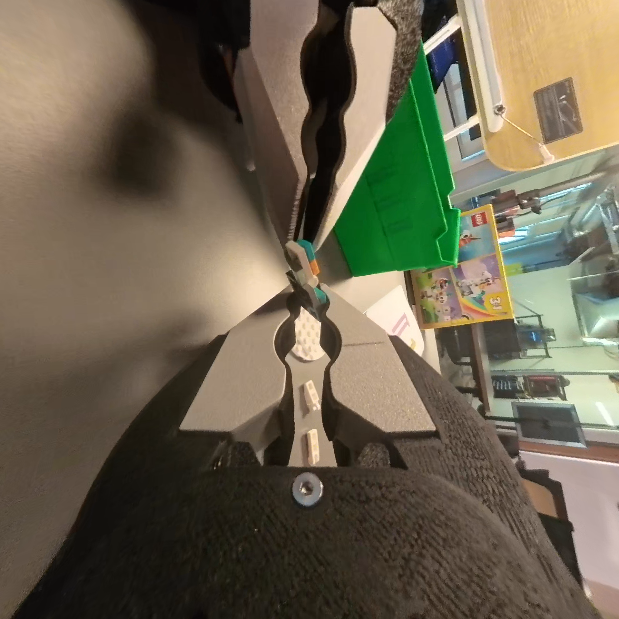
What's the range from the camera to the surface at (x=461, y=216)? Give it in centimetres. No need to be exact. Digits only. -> 45
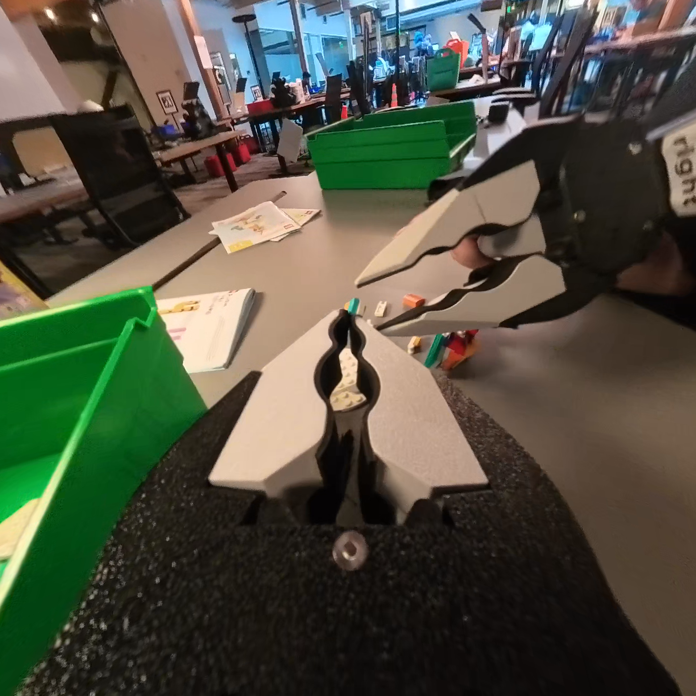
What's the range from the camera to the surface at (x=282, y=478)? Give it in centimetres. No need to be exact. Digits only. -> 6
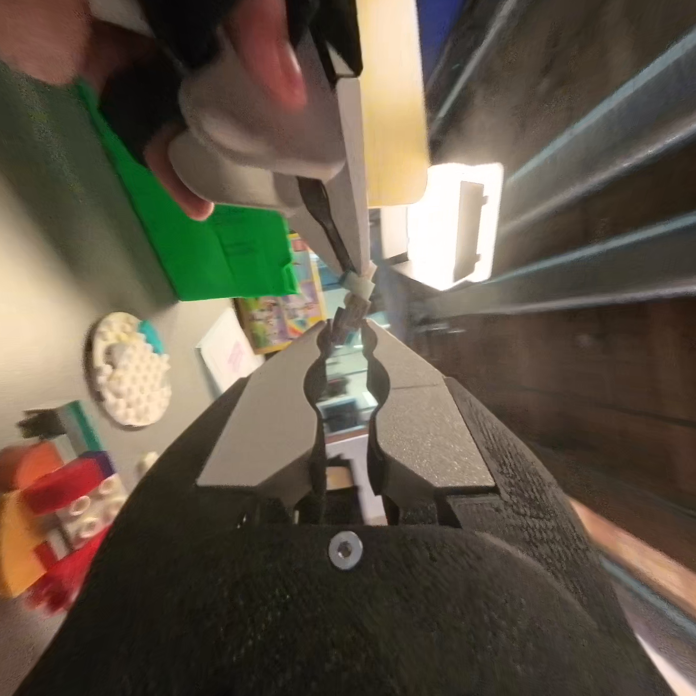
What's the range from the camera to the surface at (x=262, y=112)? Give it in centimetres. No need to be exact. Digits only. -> 9
